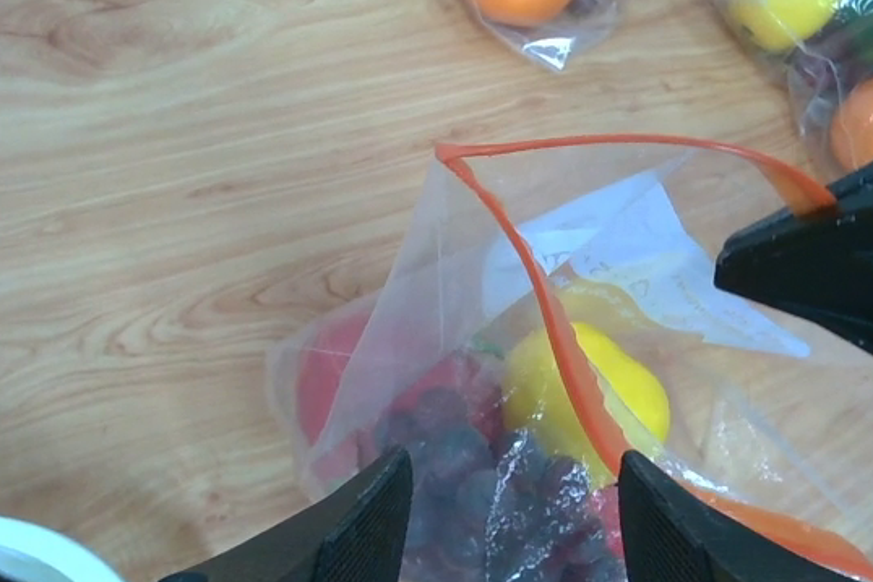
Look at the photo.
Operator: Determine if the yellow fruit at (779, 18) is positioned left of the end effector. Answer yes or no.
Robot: no
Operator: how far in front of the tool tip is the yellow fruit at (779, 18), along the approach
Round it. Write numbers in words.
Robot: forty centimetres
